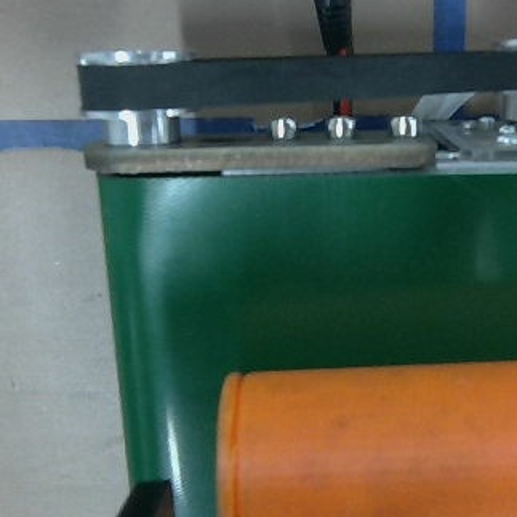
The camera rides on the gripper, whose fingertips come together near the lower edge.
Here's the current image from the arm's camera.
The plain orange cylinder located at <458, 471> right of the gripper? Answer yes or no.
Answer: yes
